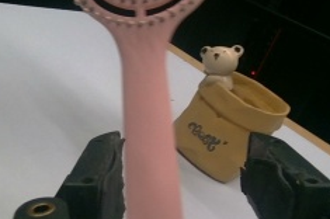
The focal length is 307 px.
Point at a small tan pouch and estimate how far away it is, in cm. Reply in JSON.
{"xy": [226, 140], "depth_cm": 25.1}
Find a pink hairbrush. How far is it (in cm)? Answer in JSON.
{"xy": [150, 144], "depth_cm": 14.8}
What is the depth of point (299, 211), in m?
0.074
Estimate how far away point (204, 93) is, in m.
0.256
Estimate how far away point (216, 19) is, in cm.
164.6
